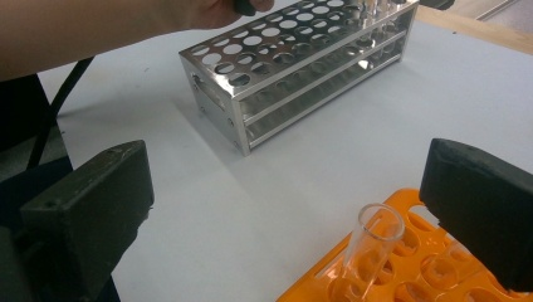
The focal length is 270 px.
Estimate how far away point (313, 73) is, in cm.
27.2
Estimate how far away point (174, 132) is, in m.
0.301
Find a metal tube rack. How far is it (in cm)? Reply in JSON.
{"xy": [270, 69], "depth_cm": 23.4}
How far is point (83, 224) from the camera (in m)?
0.058
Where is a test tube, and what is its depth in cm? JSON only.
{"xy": [348, 287], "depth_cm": 12.5}
